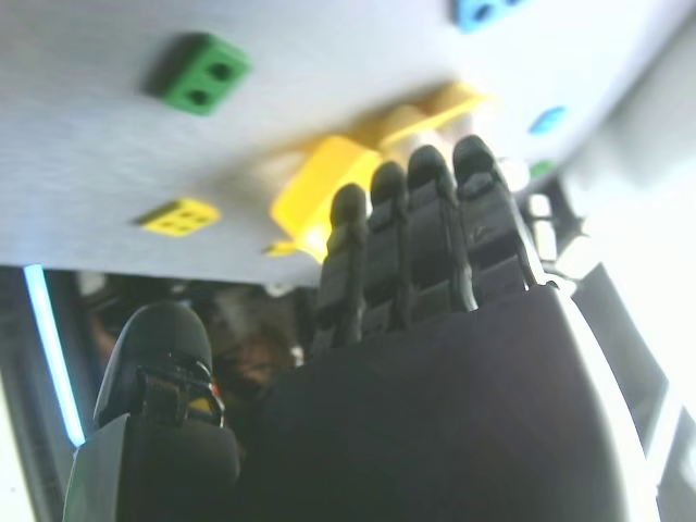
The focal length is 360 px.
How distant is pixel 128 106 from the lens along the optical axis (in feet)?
0.59

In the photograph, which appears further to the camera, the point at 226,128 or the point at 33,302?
the point at 33,302

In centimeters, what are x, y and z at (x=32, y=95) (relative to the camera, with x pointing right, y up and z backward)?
(-15.0, 8.1, -15.3)

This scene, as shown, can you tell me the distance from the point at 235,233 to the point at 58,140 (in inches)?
7.32

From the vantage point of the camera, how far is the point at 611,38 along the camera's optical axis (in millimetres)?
311

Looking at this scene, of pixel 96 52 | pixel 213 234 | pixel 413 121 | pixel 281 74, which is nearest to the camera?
pixel 96 52

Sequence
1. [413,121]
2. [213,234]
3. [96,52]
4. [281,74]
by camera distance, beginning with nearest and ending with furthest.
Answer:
[96,52] < [281,74] < [413,121] < [213,234]

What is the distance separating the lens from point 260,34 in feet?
0.56

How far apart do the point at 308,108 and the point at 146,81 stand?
9.3cm

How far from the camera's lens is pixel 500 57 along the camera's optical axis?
267 millimetres

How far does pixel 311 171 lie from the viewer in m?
0.26

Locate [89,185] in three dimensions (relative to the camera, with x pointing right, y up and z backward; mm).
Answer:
(-175, 57, -220)

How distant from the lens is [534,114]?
38.3cm

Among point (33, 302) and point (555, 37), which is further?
point (33, 302)

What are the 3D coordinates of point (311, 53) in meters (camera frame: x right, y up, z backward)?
(-0.033, 0.122, -0.195)

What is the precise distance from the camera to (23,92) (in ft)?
0.49

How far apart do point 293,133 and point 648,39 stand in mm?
362

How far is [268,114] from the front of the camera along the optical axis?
8.81 inches

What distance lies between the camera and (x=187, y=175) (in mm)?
250

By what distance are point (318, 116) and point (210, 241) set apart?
7.23 inches

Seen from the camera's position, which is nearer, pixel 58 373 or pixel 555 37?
pixel 555 37

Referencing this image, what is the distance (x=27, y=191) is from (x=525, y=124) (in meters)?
0.43

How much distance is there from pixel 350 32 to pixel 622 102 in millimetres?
451
